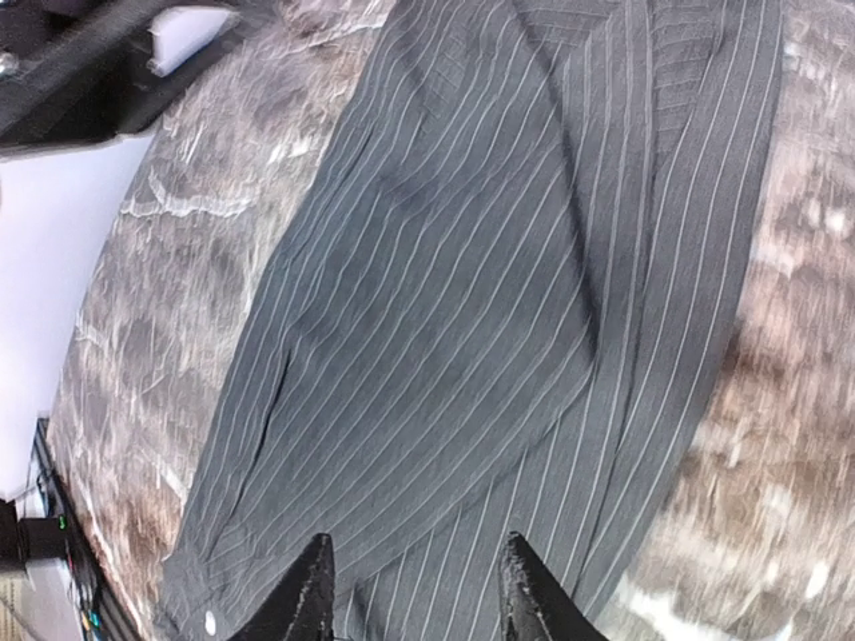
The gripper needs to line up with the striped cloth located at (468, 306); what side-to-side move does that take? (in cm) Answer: right 2.5
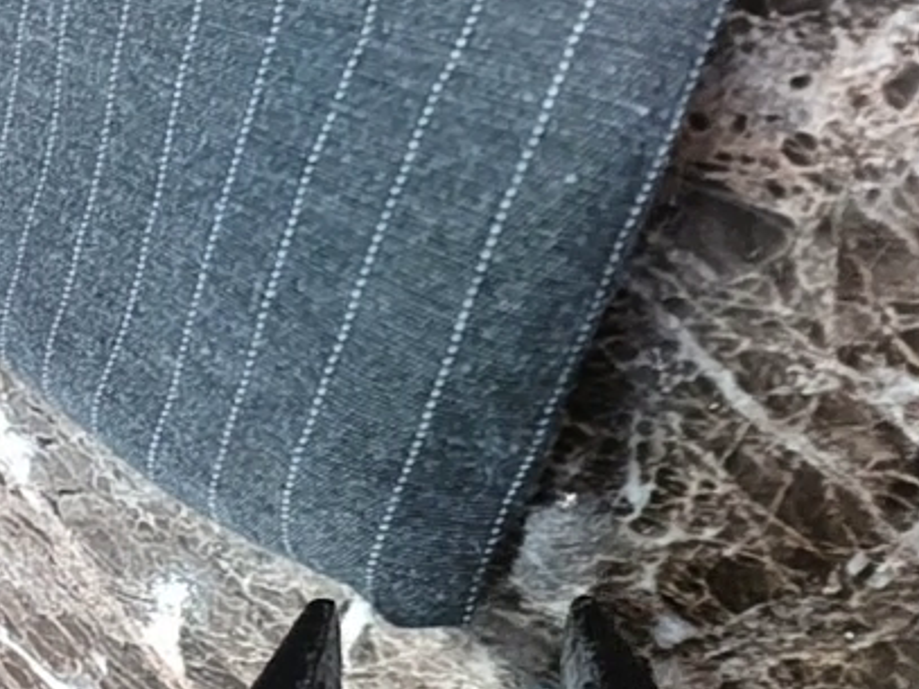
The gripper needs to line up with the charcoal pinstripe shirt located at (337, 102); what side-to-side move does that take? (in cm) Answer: left 1.5
